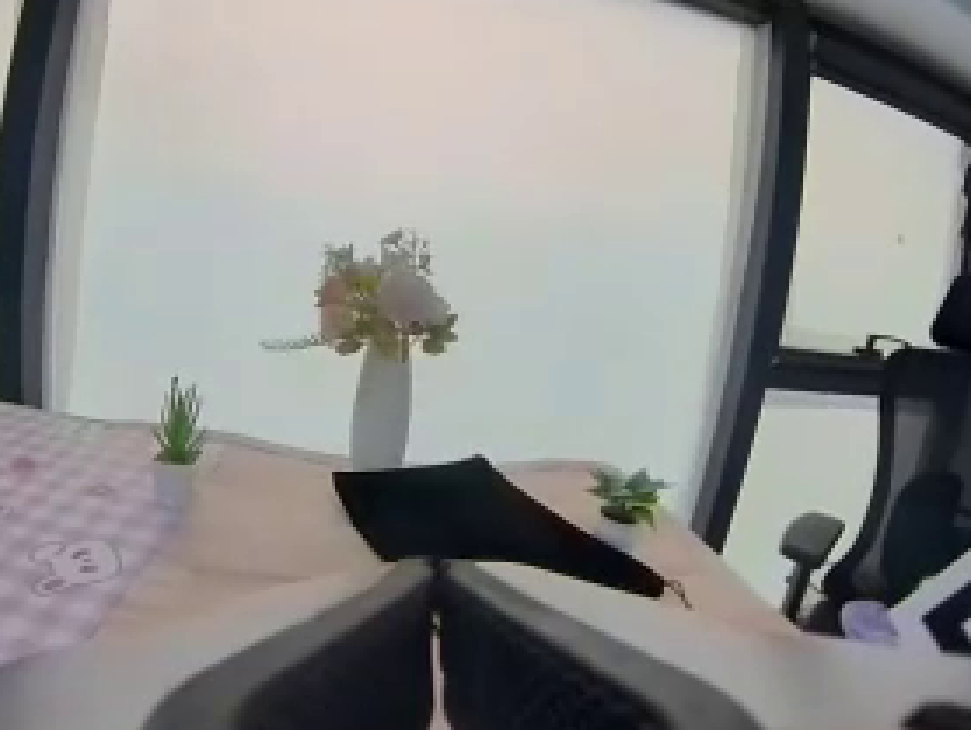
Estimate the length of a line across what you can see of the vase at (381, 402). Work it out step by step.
Physical size ≈ 14.2 cm
Edges: (375, 465), (387, 357)
Apparent size = √((387 - 375)² + (465 - 357)²) = 109 px
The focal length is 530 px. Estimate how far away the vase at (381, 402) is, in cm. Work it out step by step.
Depth = focal length × physical size / apparent size = 530 × 14.2 / 109 = 69.0 cm
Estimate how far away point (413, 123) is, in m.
1.095
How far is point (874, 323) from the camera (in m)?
1.224
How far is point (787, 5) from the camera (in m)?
1.045
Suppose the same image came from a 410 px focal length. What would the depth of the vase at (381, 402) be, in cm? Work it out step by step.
Depth = focal length × physical size / apparent size = 410 × 14.2 / 109 = 53.4 cm
